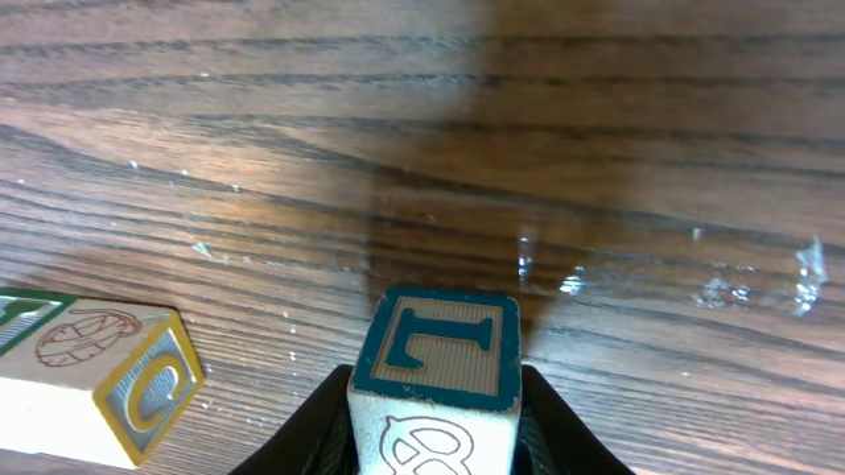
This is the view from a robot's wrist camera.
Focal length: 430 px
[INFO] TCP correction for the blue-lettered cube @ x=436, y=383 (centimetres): 0.3 right; 1.7 up
